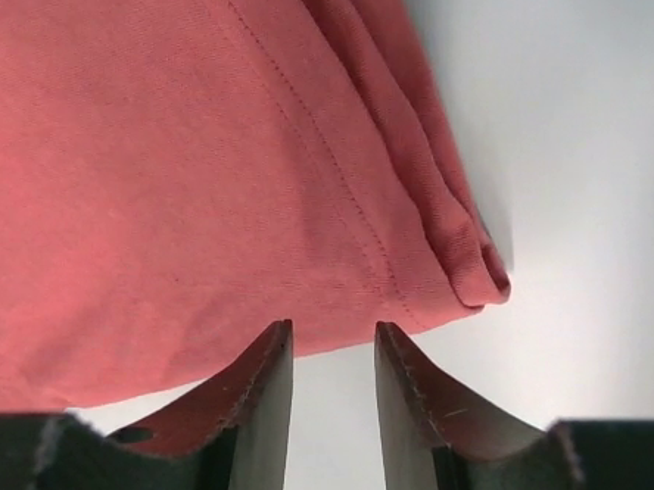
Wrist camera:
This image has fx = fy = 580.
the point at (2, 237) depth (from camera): 0.224 meters.
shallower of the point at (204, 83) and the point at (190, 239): The point at (204, 83).
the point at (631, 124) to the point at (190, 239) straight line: 0.152 meters.
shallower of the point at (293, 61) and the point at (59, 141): The point at (293, 61).
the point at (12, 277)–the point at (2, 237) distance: 0.020 meters.
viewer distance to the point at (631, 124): 0.169 meters.
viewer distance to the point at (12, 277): 0.234 meters.
